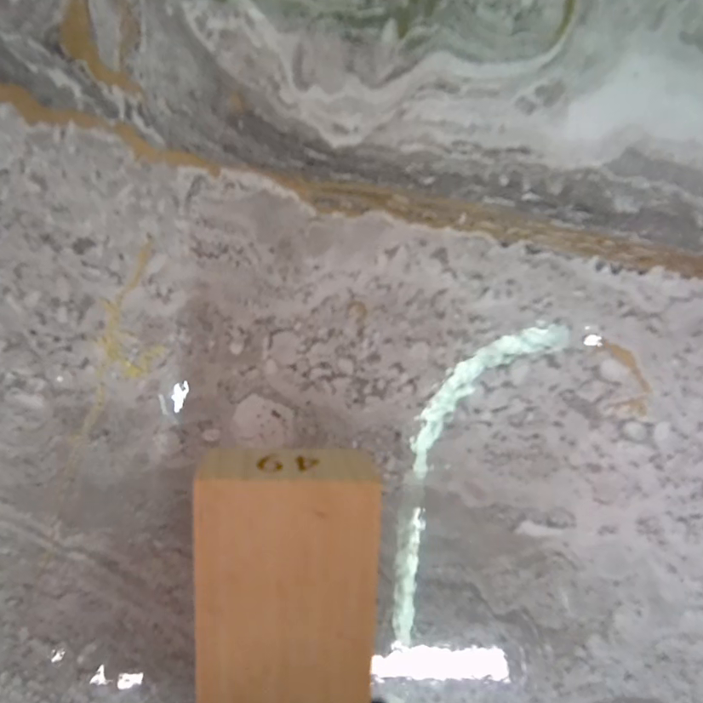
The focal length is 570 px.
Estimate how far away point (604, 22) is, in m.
0.089
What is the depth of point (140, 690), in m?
0.103
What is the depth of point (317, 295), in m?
0.094
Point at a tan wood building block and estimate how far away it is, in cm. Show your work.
Pixel: (286, 508)
Endpoints: (197, 687), (368, 687)
Apparent size = 368 - 197 = 171 px
Actual size ≈ 2.4 cm
Distance from the camera = focal length * actual size / apparent size = 570 * 2.4 / 171 = 8.0 cm
